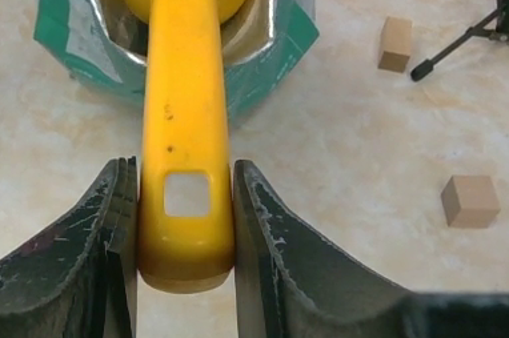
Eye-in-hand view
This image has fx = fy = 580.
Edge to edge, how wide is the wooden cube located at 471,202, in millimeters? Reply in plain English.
38 mm wide.

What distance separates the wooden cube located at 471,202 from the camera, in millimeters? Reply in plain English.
Around 428 mm.

